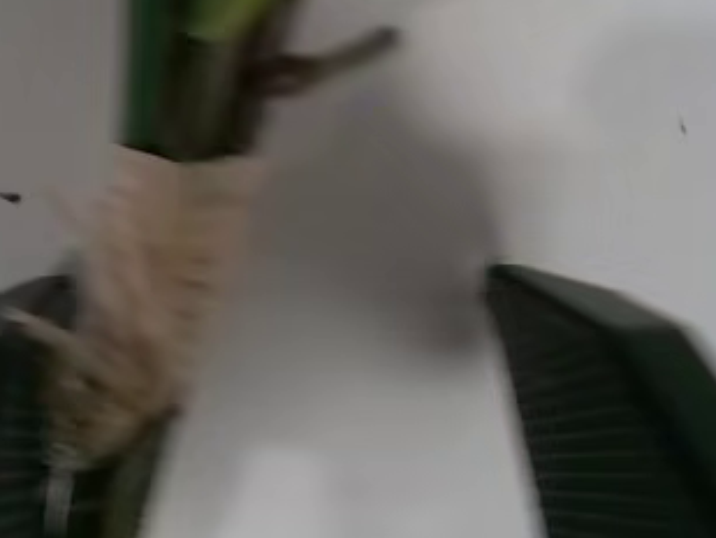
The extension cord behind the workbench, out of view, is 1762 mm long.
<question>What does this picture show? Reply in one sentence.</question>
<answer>A blurry close-up shows two dark, ridged gripper fingers over a pale surface, with a bundle of green and brown stem-like pieces wrapped in a tan, fibrous binding at the left.</answer>
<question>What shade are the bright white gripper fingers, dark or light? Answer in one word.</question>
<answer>Dark</answer>
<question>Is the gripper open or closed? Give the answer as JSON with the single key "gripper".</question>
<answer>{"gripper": "open"}</answer>
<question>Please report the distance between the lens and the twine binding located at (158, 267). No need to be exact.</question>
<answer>9 centimeters</answer>
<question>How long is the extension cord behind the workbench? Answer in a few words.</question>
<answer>1762 mm</answer>
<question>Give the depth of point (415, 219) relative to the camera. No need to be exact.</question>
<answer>11 centimeters</answer>
